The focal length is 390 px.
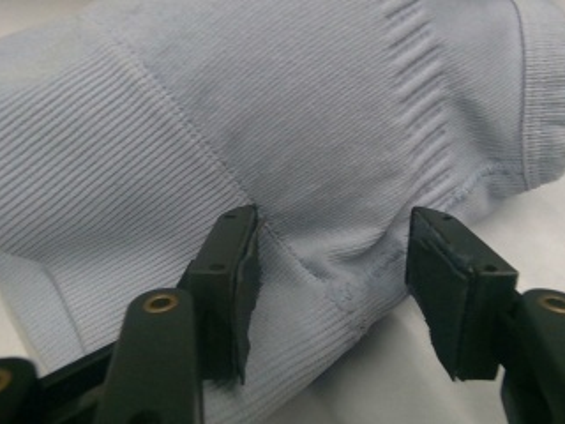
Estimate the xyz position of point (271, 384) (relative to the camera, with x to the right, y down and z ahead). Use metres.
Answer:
(-0.002, 0.039, 0.086)

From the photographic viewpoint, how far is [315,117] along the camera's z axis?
4.42 inches

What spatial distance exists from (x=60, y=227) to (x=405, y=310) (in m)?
0.091

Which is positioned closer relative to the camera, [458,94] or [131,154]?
[131,154]

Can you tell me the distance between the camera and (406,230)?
0.348 ft

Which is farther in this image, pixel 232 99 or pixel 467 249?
pixel 232 99

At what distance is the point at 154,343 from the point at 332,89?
3.39 inches

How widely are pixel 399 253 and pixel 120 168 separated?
0.075m

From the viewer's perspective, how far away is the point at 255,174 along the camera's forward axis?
97mm

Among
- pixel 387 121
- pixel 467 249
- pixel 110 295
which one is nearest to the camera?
pixel 467 249

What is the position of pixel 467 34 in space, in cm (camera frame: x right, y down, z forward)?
(6.0, -5.8, 12.2)

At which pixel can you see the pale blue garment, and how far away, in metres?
(281, 133), 0.110 metres

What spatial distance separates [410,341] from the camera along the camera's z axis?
0.114 m

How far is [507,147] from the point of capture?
0.386 ft

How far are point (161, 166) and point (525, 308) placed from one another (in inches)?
3.13

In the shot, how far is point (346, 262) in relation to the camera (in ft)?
0.327

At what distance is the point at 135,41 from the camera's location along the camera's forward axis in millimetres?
91

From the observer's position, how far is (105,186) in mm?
106
